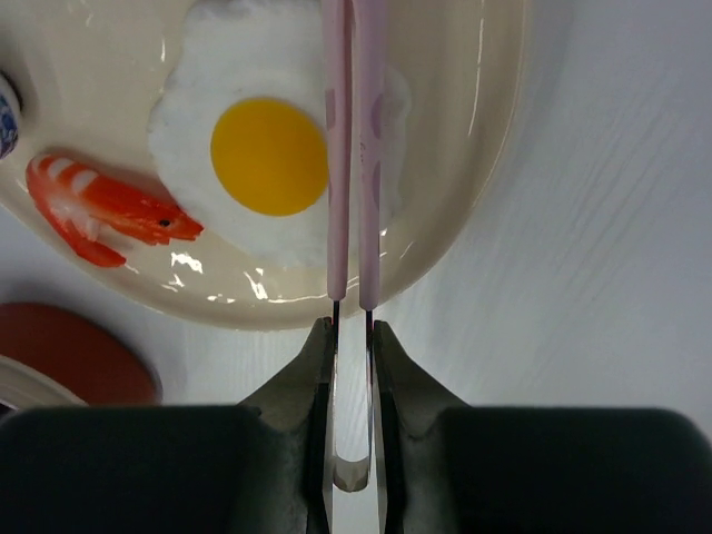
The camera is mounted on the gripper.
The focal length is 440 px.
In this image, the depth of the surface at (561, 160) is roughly 137 mm.
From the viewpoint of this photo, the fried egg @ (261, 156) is 139 mm away.
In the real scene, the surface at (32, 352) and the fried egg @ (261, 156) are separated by 157 mm, point to point.
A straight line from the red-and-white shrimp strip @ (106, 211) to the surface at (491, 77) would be 138 mm long.
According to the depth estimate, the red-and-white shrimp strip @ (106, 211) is 157 mm from the camera.
